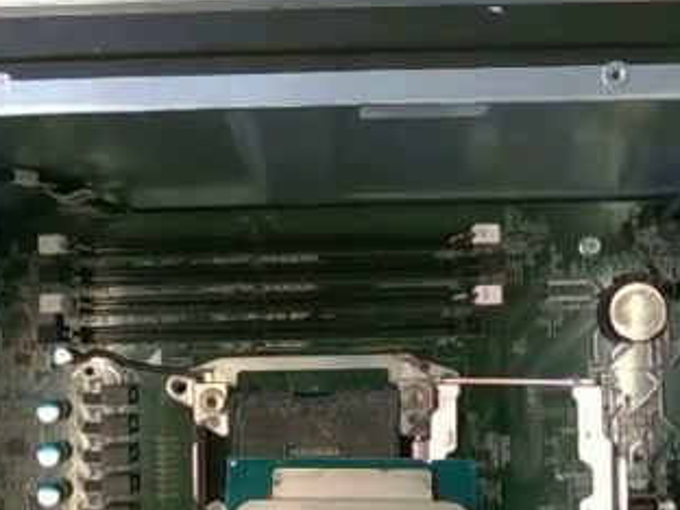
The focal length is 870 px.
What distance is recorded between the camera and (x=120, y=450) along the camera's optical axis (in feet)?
0.957

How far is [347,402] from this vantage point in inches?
11.77

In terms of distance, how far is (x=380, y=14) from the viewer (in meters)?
0.163

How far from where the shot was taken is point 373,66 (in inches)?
6.42

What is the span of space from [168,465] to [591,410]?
14.9 cm

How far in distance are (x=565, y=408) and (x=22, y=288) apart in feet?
0.645

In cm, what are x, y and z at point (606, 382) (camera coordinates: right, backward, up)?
(9.3, -30.6, -4.5)

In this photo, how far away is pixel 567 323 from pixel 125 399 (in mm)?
157

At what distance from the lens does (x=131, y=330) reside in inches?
11.89

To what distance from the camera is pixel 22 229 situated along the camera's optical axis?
1.006 ft

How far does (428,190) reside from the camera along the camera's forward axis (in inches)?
11.59

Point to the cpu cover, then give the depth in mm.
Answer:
[596, 484], 300 mm

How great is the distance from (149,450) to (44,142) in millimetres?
120

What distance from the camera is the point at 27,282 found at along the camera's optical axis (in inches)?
11.97

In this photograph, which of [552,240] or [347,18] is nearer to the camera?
[347,18]

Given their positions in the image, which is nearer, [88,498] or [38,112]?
[38,112]

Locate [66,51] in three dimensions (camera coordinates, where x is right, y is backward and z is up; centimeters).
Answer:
(-5.1, -16.1, 3.8)

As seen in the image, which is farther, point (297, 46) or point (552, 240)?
point (552, 240)
